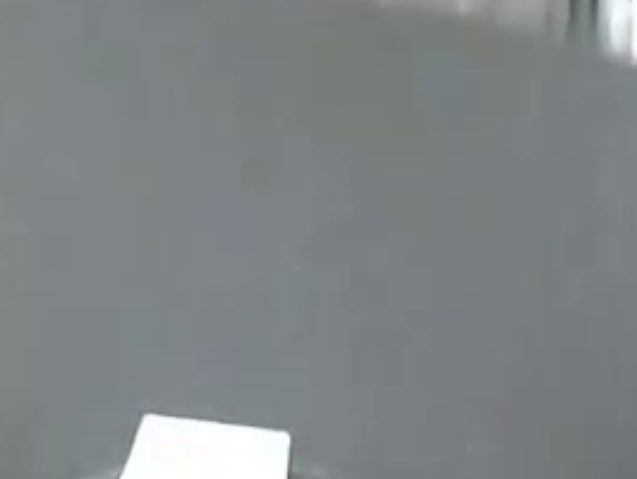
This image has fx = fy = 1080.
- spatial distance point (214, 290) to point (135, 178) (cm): 4.1
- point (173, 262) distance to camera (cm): 31.5
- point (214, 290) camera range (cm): 31.3
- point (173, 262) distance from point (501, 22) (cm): 12.9
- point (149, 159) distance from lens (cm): 32.3
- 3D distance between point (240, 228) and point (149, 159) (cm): 3.4
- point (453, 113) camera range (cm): 33.9
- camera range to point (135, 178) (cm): 32.1
